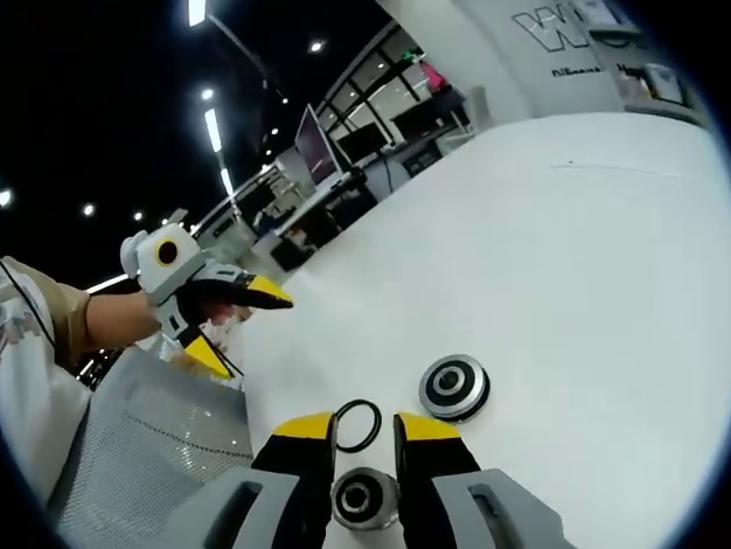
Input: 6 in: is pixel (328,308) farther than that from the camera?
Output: yes
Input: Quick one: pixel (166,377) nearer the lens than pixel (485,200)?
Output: yes
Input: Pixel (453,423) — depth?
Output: 4.9 in
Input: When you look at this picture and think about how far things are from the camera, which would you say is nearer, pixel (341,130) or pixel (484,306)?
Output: pixel (484,306)
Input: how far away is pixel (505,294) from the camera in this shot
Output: 7.1 in
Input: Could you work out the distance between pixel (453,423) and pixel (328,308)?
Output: 9.4 in
